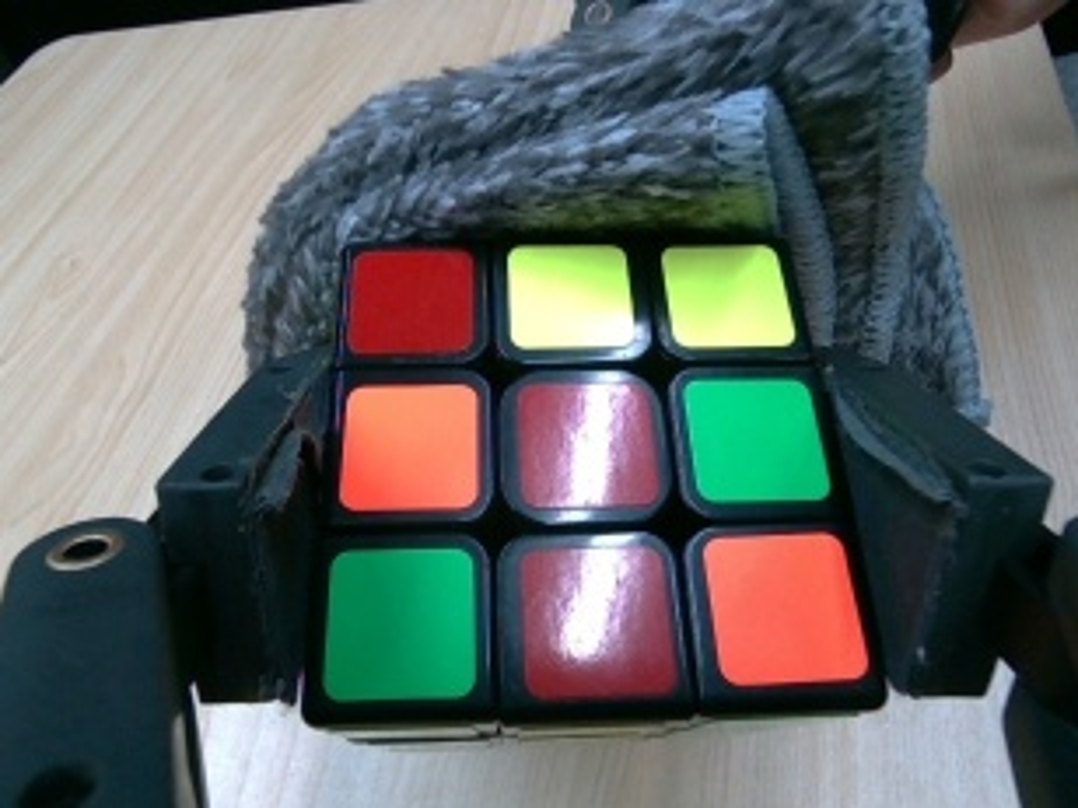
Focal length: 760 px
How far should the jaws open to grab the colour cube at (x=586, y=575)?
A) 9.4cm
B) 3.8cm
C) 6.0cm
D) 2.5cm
C)
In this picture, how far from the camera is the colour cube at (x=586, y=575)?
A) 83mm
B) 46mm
A)
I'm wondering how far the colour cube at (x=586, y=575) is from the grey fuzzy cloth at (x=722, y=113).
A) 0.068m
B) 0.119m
A)
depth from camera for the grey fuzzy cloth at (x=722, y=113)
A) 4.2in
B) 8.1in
A)
